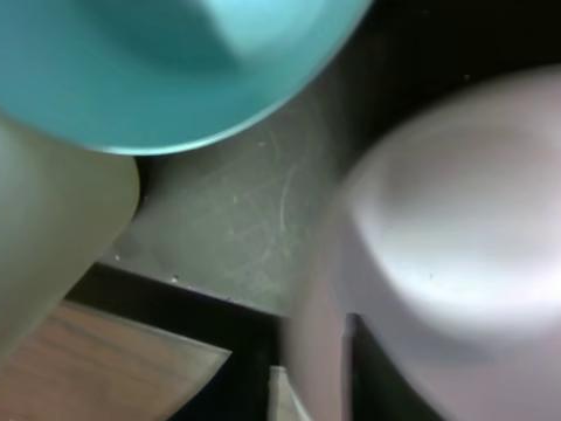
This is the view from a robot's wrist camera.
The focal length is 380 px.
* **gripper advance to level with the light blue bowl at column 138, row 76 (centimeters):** 4.9
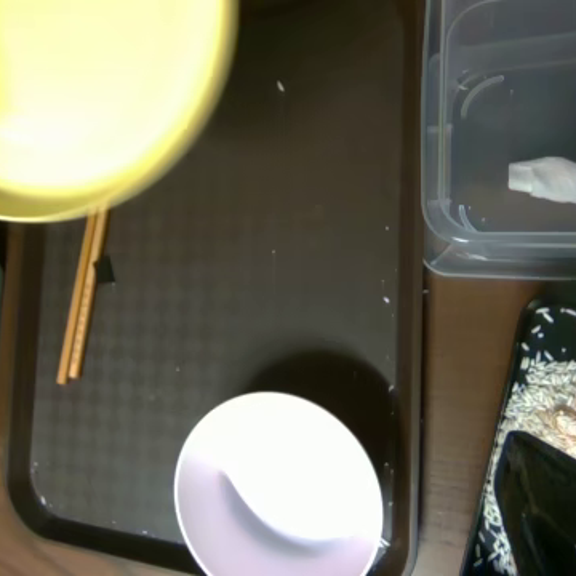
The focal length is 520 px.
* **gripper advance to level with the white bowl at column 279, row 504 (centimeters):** 16.6
